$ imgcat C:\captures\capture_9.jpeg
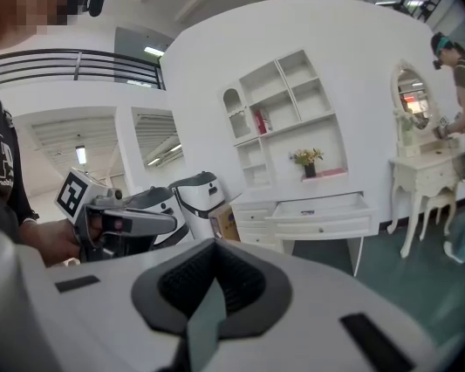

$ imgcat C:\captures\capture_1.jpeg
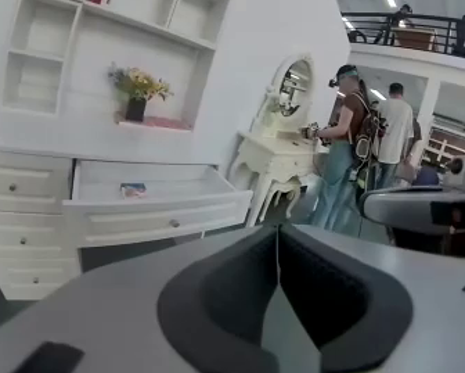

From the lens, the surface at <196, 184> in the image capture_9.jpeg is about 1.4 meters away.
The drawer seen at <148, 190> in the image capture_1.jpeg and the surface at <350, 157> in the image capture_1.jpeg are 1.4 meters apart.
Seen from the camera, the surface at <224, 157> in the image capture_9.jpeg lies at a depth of 1.7 meters.
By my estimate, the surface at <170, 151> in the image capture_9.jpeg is 4.5 meters from the camera.
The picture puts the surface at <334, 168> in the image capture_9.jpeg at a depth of 1.1 meters.
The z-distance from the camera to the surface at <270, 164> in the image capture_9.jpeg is 1.3 meters.
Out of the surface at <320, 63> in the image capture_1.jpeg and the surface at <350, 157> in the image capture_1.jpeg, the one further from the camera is the surface at <320, 63> in the image capture_1.jpeg.
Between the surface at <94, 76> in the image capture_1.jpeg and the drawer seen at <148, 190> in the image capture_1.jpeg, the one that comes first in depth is the drawer seen at <148, 190> in the image capture_1.jpeg.
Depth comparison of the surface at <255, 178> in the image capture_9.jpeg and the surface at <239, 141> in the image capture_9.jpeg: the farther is the surface at <255, 178> in the image capture_9.jpeg.
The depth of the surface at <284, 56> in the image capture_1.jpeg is 1.5 meters.
